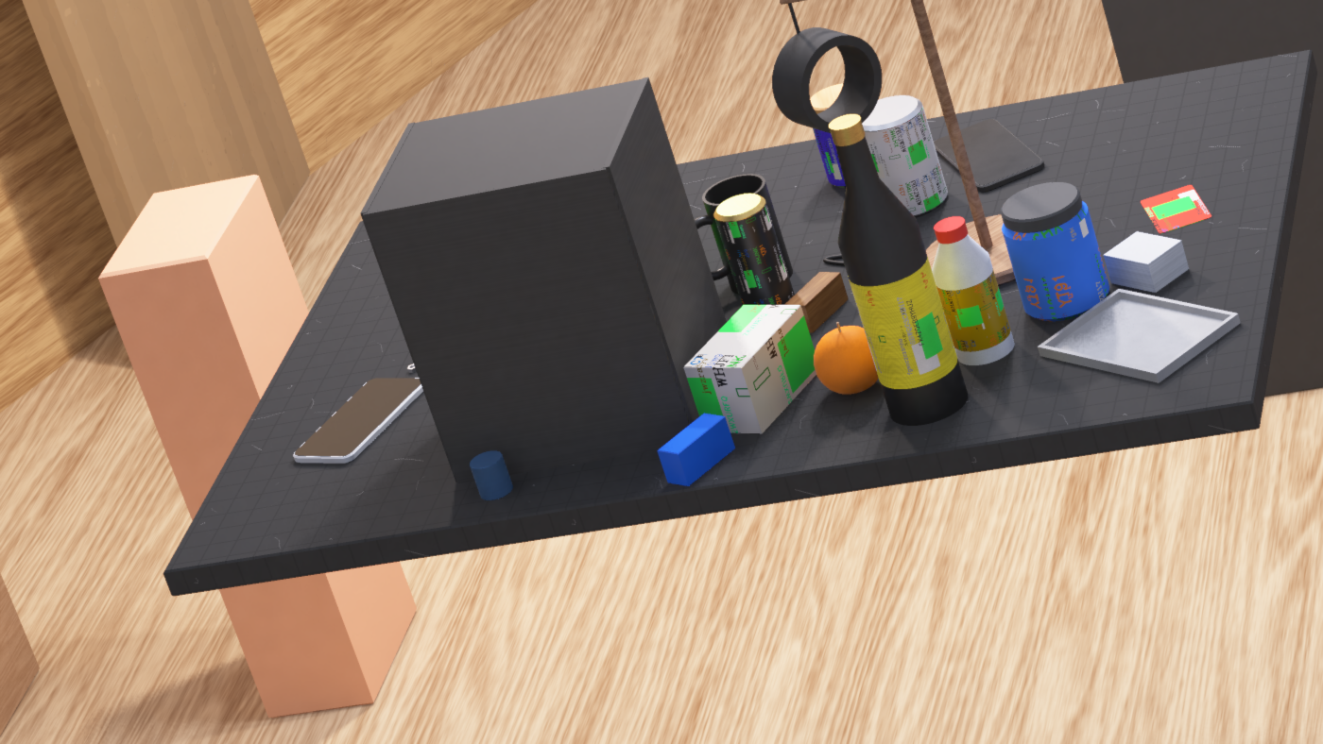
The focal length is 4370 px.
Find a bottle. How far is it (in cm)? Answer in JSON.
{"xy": [970, 295], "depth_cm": 411.8}
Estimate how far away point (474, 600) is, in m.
5.797
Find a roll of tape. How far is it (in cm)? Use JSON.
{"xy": [801, 66], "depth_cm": 411.6}
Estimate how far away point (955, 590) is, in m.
5.451
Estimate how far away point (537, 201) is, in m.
4.080
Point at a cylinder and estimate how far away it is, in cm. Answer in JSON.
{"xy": [490, 475], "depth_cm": 418.4}
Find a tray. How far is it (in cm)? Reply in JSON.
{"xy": [1139, 335], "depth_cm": 410.4}
